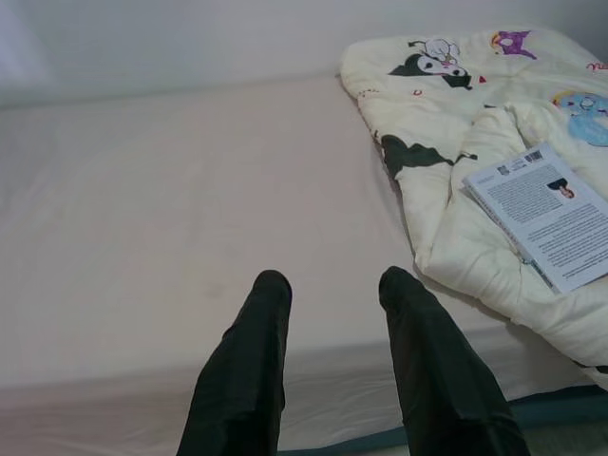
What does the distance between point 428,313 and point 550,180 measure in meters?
0.572

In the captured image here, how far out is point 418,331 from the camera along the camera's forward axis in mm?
75

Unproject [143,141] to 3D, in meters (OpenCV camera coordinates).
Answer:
(-0.373, -0.194, 0.888)

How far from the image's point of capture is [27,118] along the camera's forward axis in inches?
39.83

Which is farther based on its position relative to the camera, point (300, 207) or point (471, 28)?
point (471, 28)

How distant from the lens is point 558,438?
0.791m

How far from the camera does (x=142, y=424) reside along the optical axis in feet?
1.815

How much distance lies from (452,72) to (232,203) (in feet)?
2.049

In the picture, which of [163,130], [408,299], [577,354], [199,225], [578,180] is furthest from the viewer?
[163,130]

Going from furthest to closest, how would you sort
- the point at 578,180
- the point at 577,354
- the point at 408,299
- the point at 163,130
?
the point at 163,130 > the point at 578,180 > the point at 577,354 > the point at 408,299

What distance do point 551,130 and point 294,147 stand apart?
0.463 metres

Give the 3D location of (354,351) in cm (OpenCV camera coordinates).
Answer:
(6.0, 15.8, 49.2)

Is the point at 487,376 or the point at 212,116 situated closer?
the point at 487,376

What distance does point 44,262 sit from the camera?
63.8cm

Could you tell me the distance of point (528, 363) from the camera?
51.8cm

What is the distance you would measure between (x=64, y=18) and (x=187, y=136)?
0.440 metres

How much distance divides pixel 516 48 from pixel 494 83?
0.189 m

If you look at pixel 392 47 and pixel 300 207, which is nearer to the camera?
pixel 300 207

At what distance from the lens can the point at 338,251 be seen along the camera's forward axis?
23.74 inches

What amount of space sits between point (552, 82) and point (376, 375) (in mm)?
790

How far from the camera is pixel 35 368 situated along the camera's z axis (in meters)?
0.508

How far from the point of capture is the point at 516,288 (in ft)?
1.556

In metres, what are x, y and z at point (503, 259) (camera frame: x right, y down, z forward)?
(0.251, 0.043, 0.496)
